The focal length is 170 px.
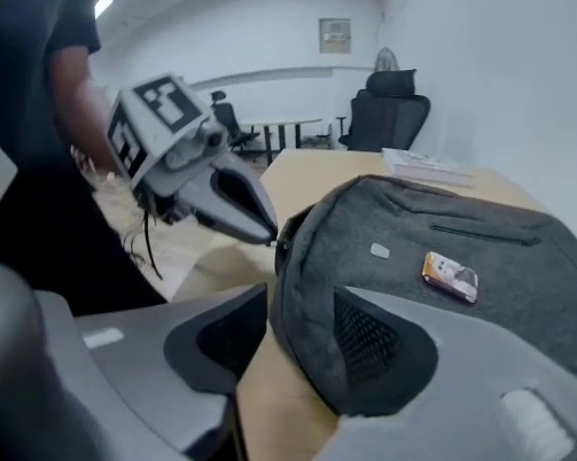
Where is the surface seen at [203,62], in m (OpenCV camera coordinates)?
(-1.398, -2.514, 1.789)

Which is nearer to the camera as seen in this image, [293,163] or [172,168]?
[172,168]

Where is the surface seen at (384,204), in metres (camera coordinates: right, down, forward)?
(0.139, -0.034, 0.227)

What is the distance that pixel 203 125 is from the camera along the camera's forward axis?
0.136m

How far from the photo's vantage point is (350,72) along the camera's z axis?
1.634 meters

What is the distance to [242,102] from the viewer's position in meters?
2.220

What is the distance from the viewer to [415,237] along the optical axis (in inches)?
5.87

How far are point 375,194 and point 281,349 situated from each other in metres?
0.225

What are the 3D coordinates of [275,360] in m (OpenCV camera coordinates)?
(-0.013, 0.120, 0.145)

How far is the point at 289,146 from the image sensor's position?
2.369 m

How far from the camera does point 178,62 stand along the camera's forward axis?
178.9 cm

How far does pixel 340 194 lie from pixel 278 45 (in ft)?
9.024

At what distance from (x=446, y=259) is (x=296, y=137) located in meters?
2.102

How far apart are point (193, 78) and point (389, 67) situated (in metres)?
2.928

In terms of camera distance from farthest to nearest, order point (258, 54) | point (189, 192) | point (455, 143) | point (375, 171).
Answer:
point (258, 54)
point (455, 143)
point (375, 171)
point (189, 192)

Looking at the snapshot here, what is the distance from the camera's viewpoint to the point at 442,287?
13.8 cm

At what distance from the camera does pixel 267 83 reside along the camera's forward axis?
196.1 cm

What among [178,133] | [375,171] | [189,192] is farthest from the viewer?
[375,171]

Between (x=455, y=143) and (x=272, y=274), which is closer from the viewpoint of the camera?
(x=272, y=274)

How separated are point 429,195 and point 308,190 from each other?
23.9 cm

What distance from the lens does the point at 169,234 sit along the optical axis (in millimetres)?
1383

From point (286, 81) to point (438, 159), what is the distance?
97.17 inches

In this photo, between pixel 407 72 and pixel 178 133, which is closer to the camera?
pixel 178 133
